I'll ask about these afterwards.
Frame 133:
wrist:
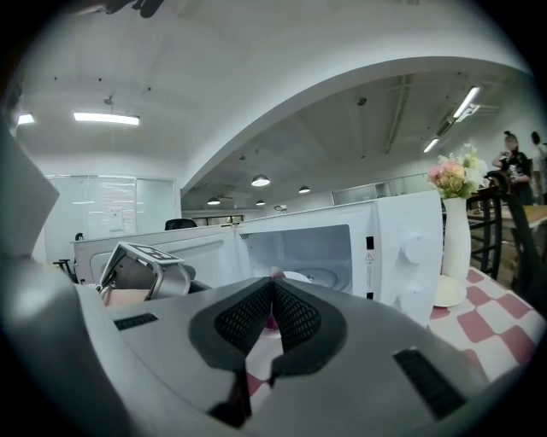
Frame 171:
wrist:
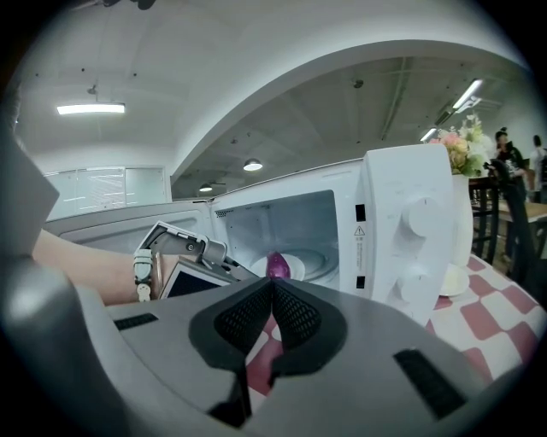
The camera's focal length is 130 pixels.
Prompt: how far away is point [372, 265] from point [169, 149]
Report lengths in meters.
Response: 3.93

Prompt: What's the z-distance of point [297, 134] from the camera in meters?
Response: 3.40

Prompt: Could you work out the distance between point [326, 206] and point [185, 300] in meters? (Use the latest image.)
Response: 0.43

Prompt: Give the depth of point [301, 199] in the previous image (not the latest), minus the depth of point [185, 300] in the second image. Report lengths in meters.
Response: 5.57

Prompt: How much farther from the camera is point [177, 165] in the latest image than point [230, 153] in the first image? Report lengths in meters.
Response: 0.46

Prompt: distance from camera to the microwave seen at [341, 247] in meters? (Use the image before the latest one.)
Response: 0.44

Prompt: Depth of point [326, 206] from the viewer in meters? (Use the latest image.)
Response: 0.42

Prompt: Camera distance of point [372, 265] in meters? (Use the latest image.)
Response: 0.13

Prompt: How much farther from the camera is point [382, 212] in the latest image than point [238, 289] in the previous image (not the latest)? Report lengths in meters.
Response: 0.03

